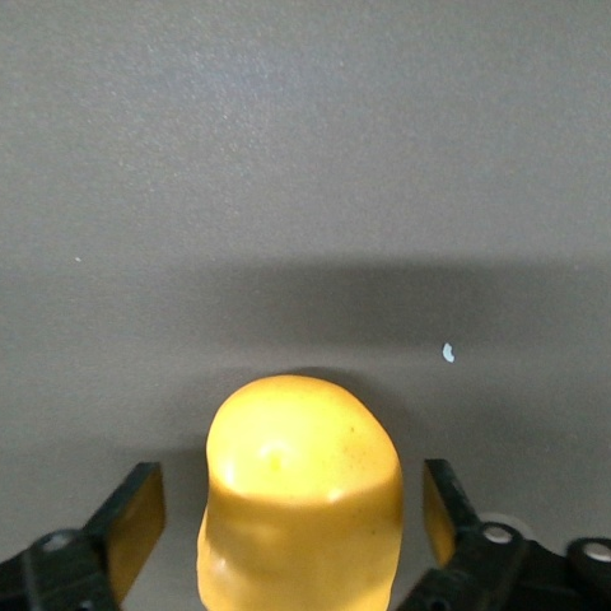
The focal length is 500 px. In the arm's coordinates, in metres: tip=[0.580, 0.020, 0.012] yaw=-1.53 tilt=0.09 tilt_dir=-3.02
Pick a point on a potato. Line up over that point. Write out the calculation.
Potato: pixel (303, 503)
Going straight down, the gripper lands at: (295, 497)
Offset right in the image: about 0.005 m
Offset up in the image: about 0.018 m
Image right, in the arm's axes = (cos(yaw), sin(yaw)) = (cos(-1.53), sin(-1.53)) = (0.041, -0.999)
Image up, in the arm's axes = (-sin(yaw), cos(yaw)) = (0.999, 0.041)
Move = offset right * image right + offset up * image up = 0.005 * (0.041, -0.999) + 0.018 * (0.999, 0.041) = (0.018, -0.004) m
Goal = tip + move = (0.580, 0.020) + (0.018, -0.004) = (0.598, 0.016) m
Distance to move = sqrt(0.018^2 + (-0.004)^2) = 0.018 m
Lined up before moving (within 0.02 m)? 0.018 < 0.02, so yes
